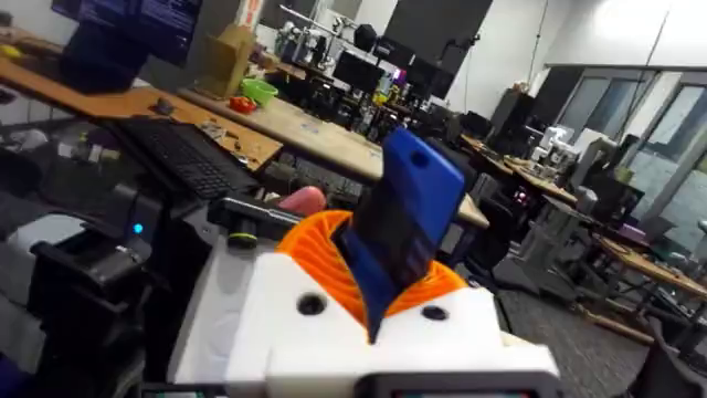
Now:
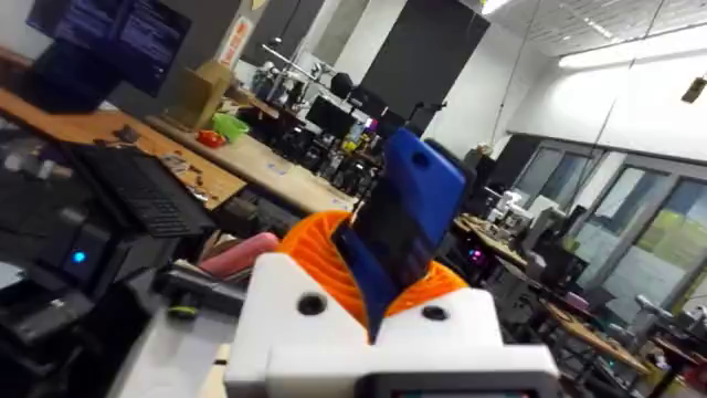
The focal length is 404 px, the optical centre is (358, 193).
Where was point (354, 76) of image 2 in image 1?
[376, 27]
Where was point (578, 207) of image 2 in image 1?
[629, 136]
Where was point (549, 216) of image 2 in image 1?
[598, 147]
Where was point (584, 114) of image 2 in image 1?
[632, 34]
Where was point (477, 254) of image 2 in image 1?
[522, 196]
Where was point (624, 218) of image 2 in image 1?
[682, 142]
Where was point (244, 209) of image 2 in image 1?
[284, 172]
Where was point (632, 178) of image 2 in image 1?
[689, 98]
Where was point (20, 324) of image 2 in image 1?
[91, 269]
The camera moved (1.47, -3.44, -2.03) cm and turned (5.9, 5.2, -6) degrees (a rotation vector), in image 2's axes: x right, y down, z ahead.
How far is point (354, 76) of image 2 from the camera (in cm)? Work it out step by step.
Same point in image 1: (376, 27)
Lens distortion: small
Corrected for the turn = (376, 27) rotated by (-5.9, -5.2, 6) degrees = (354, 75)
Disparity in y = 75 − 76 = -1 px, too small to triangulate
Depth by eye ≈ 677.0 cm
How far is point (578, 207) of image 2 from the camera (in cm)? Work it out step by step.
Same point in image 1: (629, 136)
Lens distortion: small
Corrected for the turn = (629, 136) rotated by (-5.9, -5.2, 6) degrees = (580, 205)
Disparity in x = 580 − 578 = 2 px, too small to triangulate
Depth by eye ≈ 541.4 cm
